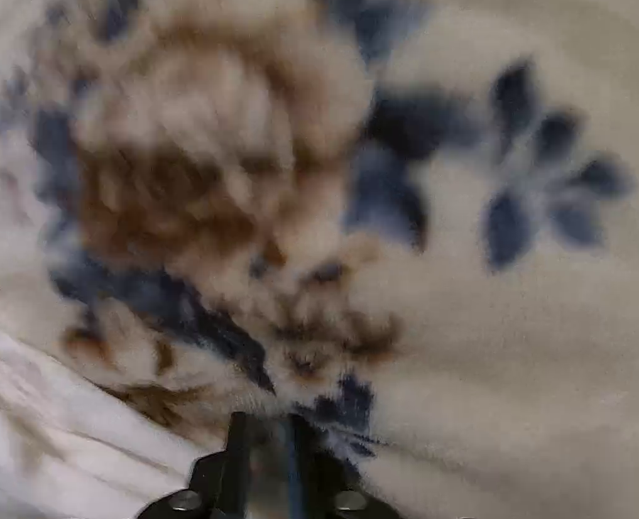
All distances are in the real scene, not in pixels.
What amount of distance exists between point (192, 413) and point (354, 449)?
52 mm

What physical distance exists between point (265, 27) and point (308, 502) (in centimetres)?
10.9

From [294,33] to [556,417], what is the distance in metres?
0.110

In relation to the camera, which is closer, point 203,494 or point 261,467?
point 203,494

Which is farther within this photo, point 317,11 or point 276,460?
point 276,460

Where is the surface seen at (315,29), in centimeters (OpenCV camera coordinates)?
(0.1, -5.1, 7.4)

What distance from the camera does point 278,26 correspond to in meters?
0.076

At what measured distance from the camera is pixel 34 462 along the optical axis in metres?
0.104

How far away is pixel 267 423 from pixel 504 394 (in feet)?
0.222

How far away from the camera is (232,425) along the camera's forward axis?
100mm

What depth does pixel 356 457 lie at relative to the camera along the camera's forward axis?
0.098m

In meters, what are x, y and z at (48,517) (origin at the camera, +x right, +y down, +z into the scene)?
(-0.105, 0.099, 0.098)

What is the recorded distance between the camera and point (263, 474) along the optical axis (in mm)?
103

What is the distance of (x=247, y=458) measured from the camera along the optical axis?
0.089 metres

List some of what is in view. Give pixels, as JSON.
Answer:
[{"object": "pants", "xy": [29, 433]}]

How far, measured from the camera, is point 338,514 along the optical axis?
0.069 m

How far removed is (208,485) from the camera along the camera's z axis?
77 millimetres
